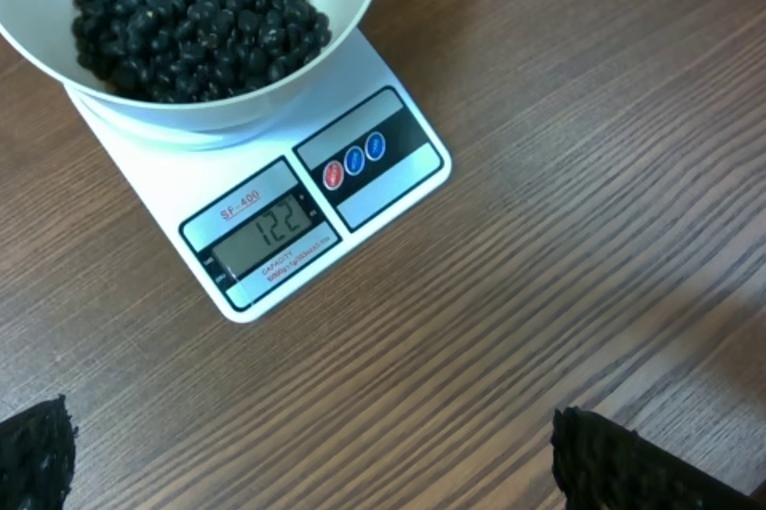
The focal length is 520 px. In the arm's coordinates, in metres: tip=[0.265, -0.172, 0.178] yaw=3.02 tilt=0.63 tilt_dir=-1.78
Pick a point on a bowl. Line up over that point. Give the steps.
Bowl: at (215, 107)
Going straight down, the gripper lands at: (300, 371)
Error right in the picture ≈ -0.037 m
Error up in the picture ≈ 0.102 m
Picture right, in the arm's axes = (cos(yaw), sin(yaw)) = (cos(3.02), sin(3.02)) = (-0.993, 0.121)
Picture up, in the arm's axes = (-sin(yaw), cos(yaw)) = (-0.121, -0.993)
Move = error right × picture right + error up × picture up = -0.037 × (-0.993, 0.121) + 0.102 × (-0.121, -0.993) = (0.024, -0.106) m
Goal = tip + move = (0.265, -0.172) + (0.024, -0.106) = (0.289, -0.278) m
Distance to move = √(0.024² + (-0.106)²) = 0.109 m
Already lined up (within 0.02 m)? 0.109 ≥ 0.02, so no
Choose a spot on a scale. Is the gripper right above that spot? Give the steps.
Scale: at (365, 159)
Going straight down, the gripper lands at: (300, 371)
Error right in the picture ≈ 0.031 m
Error up in the picture ≈ 0.114 m
Picture right, in the arm's axes = (cos(yaw), sin(yaw)) = (cos(3.02), sin(3.02)) = (-0.993, 0.121)
Picture up, in the arm's axes = (-sin(yaw), cos(yaw)) = (-0.121, -0.993)
Move = error right × picture right + error up × picture up = 0.031 × (-0.993, 0.121) + 0.114 × (-0.121, -0.993) = (-0.045, -0.109) m
Goal = tip + move = (0.265, -0.172) + (-0.045, -0.109) = (0.220, -0.281) m
Distance to move = √((-0.045)² + (-0.109)²) = 0.118 m
Lined up (within 0.02 m)? 0.118 ≥ 0.02, so no
